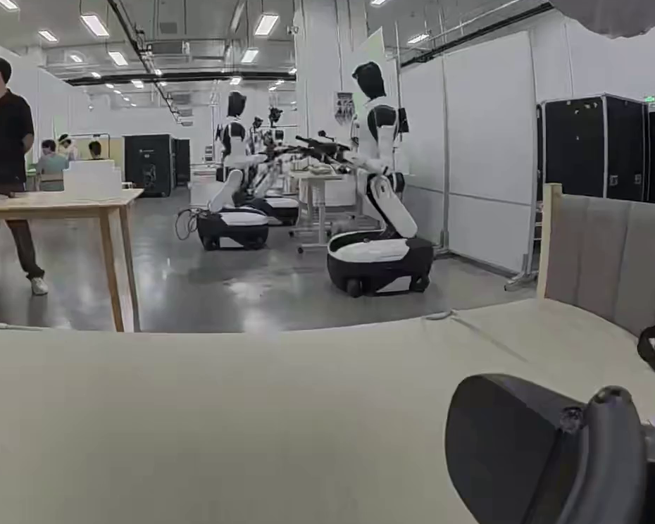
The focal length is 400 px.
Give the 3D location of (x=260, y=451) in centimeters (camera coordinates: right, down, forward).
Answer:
(-9.7, 32.8, 64.1)

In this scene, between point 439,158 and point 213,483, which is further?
point 439,158

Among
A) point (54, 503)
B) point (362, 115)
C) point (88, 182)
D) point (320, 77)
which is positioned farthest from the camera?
point (320, 77)

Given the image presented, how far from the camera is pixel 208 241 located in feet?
12.426

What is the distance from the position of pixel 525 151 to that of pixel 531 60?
0.643 m

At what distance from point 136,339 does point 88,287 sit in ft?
7.102

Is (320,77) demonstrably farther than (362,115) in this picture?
Yes

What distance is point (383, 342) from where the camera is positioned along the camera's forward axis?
3.561ft

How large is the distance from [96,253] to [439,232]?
3421 millimetres

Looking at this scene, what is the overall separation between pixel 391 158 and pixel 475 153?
1054 mm

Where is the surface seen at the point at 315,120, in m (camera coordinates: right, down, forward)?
(-0.127, -2.130, 5.825)

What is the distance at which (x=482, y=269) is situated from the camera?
330.5cm

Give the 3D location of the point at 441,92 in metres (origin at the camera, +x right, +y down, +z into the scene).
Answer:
(1.116, -1.490, 3.435)

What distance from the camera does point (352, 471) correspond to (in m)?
0.608

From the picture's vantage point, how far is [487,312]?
125.6cm

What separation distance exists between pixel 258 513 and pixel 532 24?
30.474ft

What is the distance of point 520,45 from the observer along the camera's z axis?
250.0 centimetres

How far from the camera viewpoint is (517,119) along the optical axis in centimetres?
269.7

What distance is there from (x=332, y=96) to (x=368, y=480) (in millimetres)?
5914

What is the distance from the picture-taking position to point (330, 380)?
88.9cm

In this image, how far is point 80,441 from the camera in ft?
1.897

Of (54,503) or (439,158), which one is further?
(439,158)

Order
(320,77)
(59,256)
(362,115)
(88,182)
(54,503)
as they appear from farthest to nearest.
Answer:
(320,77) → (59,256) → (362,115) → (88,182) → (54,503)
